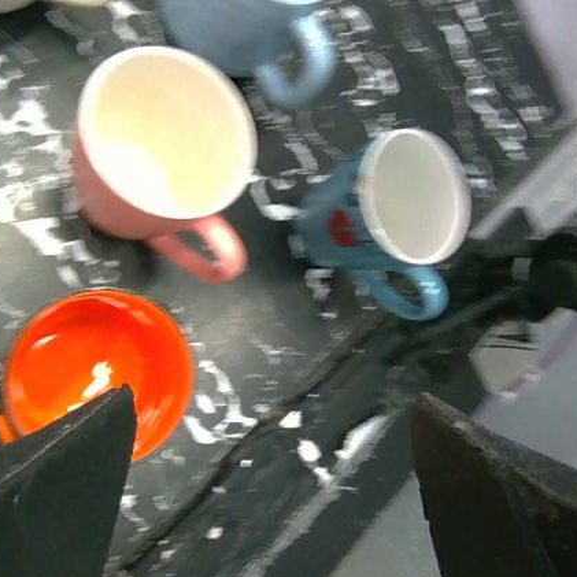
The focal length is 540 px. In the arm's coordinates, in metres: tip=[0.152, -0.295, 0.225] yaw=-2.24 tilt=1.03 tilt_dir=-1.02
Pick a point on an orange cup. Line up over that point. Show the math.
Orange cup: at (96, 341)
Spot straight below the gripper: (105, 380)
Offset right in the picture ~ -0.009 m
Offset up in the picture ~ 0.024 m
Picture right, in the arm's axes = (cos(yaw), sin(yaw)) = (cos(-2.24), sin(-2.24)) = (-0.620, -0.784)
Picture up, in the arm's axes = (-sin(yaw), cos(yaw)) = (0.784, -0.620)
Move = offset right * picture right + offset up * picture up = -0.009 * (-0.620, -0.784) + 0.024 * (0.784, -0.620) = (0.024, -0.008) m
New position = tip + move = (0.152, -0.295) + (0.024, -0.008) = (0.176, -0.303) m
Length of the move = sqrt(0.024**2 + (-0.008)**2) = 0.025 m
Lined up already (within 0.02 m)? 0.025 >= 0.02, so no
